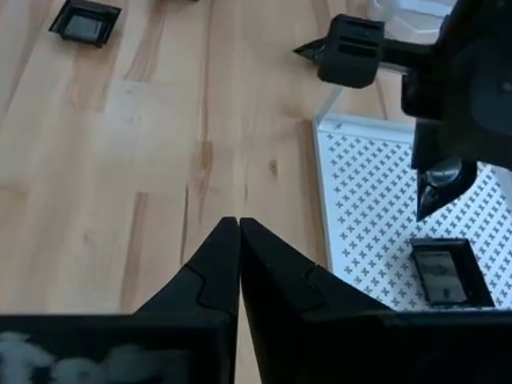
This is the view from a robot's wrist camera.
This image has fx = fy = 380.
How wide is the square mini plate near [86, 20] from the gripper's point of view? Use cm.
Just about 6.0 centimetres.
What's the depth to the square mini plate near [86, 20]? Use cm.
Somewhere near 41.7 centimetres.
